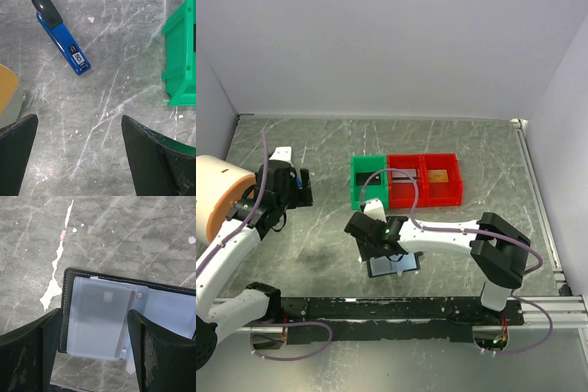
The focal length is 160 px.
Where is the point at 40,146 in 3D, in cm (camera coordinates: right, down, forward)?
(-11.1, 9.3, 29.7)

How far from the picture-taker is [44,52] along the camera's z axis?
306 mm

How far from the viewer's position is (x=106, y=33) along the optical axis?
31.9cm

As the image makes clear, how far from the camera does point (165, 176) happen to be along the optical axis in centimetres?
7.8

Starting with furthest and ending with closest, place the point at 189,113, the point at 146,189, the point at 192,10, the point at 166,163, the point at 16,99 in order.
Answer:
the point at 189,113 → the point at 192,10 → the point at 16,99 → the point at 146,189 → the point at 166,163

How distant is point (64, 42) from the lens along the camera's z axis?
26.7 cm

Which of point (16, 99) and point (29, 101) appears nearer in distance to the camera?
point (16, 99)

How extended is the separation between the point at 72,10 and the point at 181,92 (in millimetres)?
253

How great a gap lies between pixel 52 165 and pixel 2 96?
0.576 ft

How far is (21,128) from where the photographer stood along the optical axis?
4.51 inches

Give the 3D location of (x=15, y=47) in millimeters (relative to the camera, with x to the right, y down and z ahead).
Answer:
(-162, -98, 301)

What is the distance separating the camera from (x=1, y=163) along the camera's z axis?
0.086 metres

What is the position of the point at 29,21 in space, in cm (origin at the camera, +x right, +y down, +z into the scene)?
(-13.5, -15.1, 30.6)

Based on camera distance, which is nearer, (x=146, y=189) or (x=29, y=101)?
(x=146, y=189)

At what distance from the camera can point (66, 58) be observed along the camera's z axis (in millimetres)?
303

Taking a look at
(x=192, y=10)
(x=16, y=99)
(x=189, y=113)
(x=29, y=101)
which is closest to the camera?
(x=16, y=99)

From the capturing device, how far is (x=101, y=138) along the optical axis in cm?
30.9

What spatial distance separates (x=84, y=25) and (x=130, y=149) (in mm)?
268

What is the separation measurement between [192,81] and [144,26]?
14.5 centimetres

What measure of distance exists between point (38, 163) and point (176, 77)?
0.962 ft

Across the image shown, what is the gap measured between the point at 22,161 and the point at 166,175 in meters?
0.096

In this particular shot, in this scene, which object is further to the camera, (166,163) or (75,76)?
(75,76)

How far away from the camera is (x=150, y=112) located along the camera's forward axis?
320 mm
